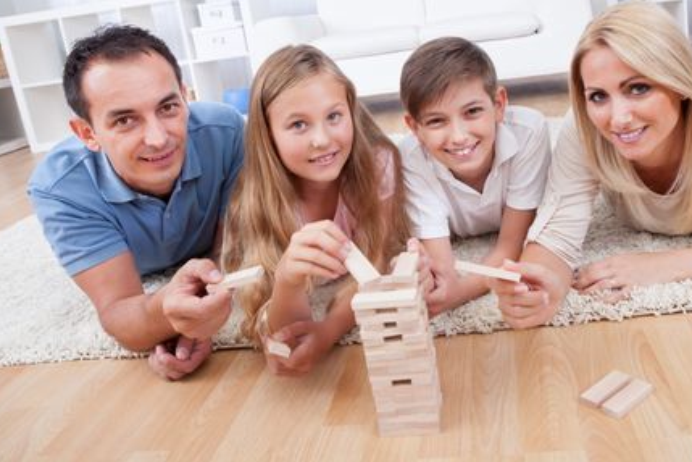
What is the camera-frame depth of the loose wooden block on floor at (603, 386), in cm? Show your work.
Opposite edges: (586, 402), (625, 372)
Actual size across the line of sight ≈ 6.6 cm
Apparent size = √((625 − 586)² + (402 − 372)²) = 49 px
Focal length ≈ 660 px
Distance from the camera = focal length × actual size ÷ apparent size = 660 × 6.6 ÷ 49 = 88.9 cm
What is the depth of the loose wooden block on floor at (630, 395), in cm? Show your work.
Opposite edges: (609, 413), (647, 382)
Actual size across the line of sight ≈ 6.5 cm
Apparent size = √((647 − 609)² + (413 − 382)²) = 49 px
Distance from the camera = focal length × actual size ÷ apparent size = 660 × 6.5 ÷ 49 = 87.6 cm
